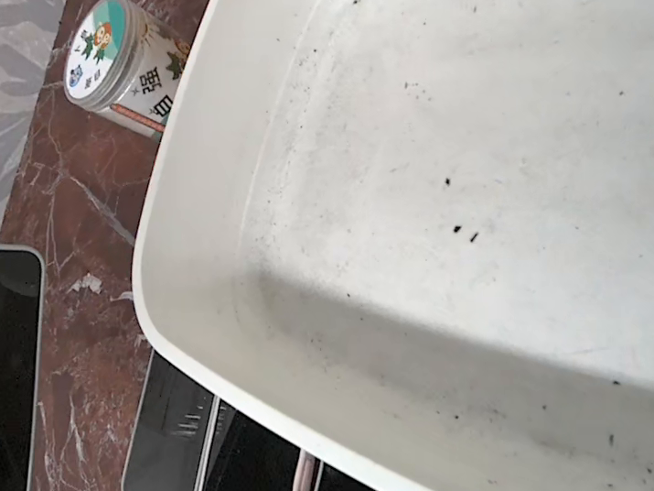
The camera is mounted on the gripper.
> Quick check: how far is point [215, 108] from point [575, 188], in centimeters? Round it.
20 centimeters.
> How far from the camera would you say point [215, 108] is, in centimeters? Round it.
37 centimeters.
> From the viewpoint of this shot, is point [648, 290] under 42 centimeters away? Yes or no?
Yes.
